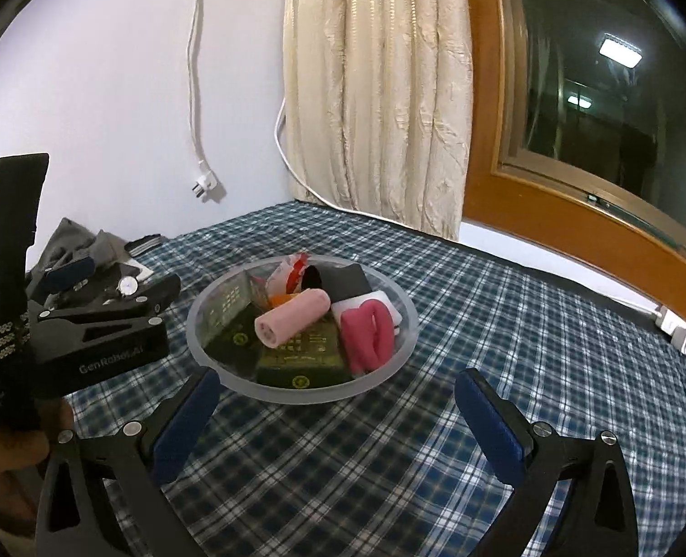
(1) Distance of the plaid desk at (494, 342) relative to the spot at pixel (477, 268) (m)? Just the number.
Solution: 0.197
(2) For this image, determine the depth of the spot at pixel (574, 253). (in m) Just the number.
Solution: 0.400
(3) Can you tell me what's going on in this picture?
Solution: A gripper with open jaws faces a clear plastic bowl of assorted items on a surface covered with plaid cloth, near a curtain and a window.
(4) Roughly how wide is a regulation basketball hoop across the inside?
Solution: A regulation basketball hoop is about 45 centimetres (18 inches) across the inside.
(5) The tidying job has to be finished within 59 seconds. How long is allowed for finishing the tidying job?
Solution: The tidying job must be finished within 59 seconds.
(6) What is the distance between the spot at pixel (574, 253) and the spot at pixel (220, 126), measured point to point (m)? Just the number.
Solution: 0.763
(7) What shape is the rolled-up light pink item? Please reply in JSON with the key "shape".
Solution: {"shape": "cylinder"}
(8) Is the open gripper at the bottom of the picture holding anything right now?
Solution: No, nothing.
